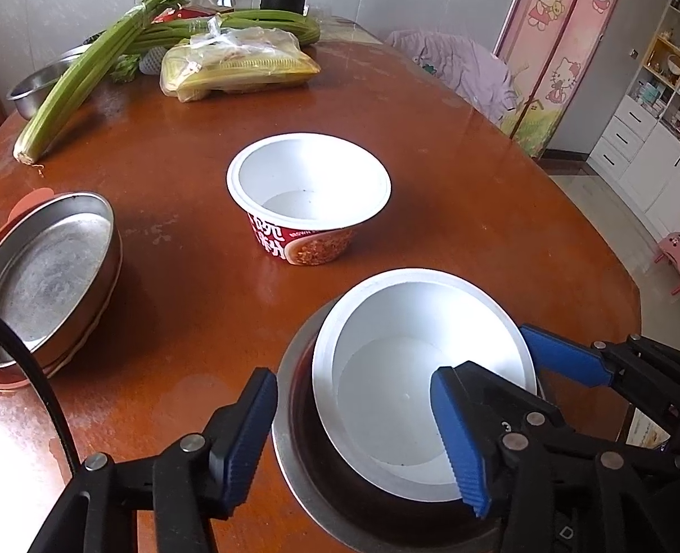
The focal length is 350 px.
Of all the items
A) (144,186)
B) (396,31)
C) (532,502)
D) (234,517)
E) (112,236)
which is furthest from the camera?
(396,31)

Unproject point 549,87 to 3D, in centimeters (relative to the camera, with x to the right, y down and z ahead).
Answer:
(125.5, -116.5, 158.2)

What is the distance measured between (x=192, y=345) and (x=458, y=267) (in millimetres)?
202

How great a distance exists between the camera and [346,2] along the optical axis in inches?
37.68

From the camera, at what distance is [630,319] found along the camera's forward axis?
264 mm

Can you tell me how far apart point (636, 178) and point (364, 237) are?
3.08 metres

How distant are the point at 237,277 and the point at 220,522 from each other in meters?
0.15

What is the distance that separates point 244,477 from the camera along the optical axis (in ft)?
0.25

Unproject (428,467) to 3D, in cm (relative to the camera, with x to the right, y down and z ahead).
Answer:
(4.3, 9.5, 14.9)

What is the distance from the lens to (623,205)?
7.059 ft

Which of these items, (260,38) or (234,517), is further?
(260,38)

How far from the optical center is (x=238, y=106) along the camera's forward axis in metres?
0.38

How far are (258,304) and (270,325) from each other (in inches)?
0.67

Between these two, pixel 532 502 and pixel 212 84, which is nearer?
pixel 532 502

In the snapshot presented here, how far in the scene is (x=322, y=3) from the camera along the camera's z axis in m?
0.94

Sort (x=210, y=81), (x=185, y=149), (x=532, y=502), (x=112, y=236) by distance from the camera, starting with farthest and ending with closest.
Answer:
1. (x=210, y=81)
2. (x=185, y=149)
3. (x=112, y=236)
4. (x=532, y=502)

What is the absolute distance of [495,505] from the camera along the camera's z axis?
60 millimetres

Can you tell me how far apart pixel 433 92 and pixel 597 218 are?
211.5 cm

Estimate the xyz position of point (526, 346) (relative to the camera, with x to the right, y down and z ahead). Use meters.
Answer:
(0.093, 0.035, 0.152)

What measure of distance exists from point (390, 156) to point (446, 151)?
0.281 feet

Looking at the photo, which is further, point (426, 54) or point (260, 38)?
point (426, 54)

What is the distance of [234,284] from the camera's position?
223 millimetres

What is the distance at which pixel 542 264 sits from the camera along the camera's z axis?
28.5cm
